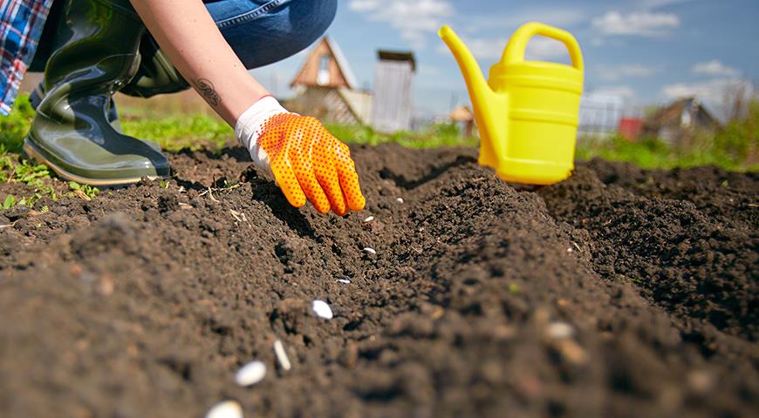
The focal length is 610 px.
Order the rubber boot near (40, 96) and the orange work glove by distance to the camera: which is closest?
orange work glove
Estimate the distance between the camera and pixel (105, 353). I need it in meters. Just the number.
0.495
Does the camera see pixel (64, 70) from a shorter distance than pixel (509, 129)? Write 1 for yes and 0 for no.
1
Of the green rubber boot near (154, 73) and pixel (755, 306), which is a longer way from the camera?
green rubber boot near (154, 73)
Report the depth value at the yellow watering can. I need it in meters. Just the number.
1.153
